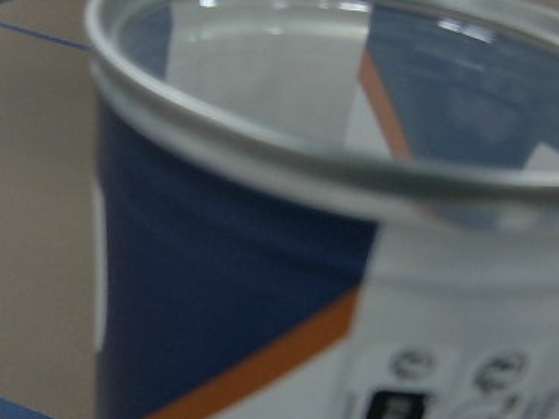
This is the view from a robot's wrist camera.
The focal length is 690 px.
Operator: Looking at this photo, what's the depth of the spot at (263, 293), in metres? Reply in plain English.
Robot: Measured from the camera, the spot at (263, 293) is 0.073 metres away.
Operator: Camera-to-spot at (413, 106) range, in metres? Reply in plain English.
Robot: The spot at (413, 106) sits 0.129 metres from the camera.
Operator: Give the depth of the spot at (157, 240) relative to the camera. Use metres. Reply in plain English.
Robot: The camera is separated from the spot at (157, 240) by 0.078 metres.
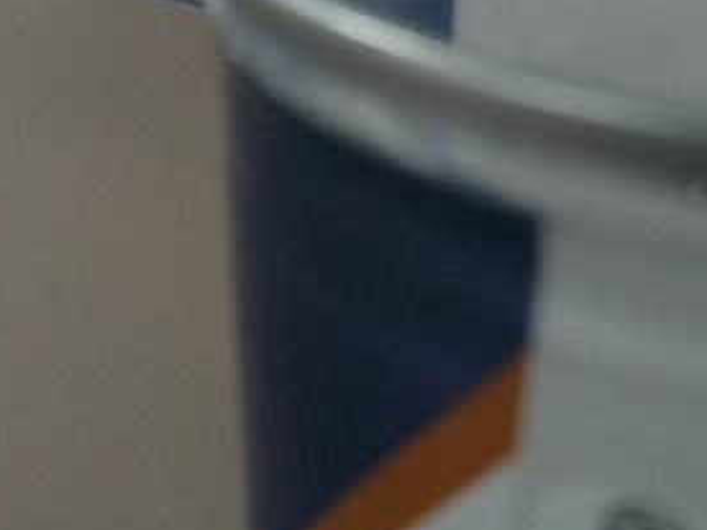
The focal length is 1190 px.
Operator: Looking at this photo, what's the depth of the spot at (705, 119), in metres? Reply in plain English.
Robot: Measured from the camera, the spot at (705, 119) is 0.092 metres away.
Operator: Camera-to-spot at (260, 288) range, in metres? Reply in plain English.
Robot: The spot at (260, 288) sits 0.119 metres from the camera.
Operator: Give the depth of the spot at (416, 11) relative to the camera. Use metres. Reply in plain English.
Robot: The camera is separated from the spot at (416, 11) by 0.173 metres.
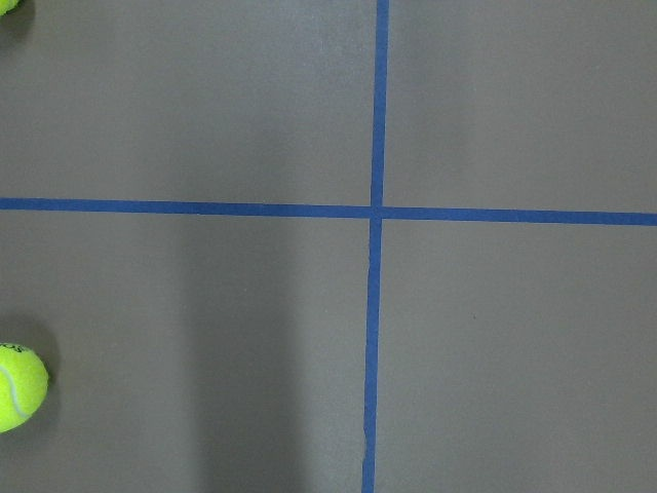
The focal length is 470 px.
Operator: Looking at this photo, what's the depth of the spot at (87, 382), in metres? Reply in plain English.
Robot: Measured from the camera, the spot at (87, 382) is 0.402 metres away.
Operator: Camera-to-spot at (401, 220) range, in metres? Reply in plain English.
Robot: The spot at (401, 220) sits 0.395 metres from the camera.
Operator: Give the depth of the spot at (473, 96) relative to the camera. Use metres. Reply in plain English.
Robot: The camera is separated from the spot at (473, 96) by 0.392 metres.
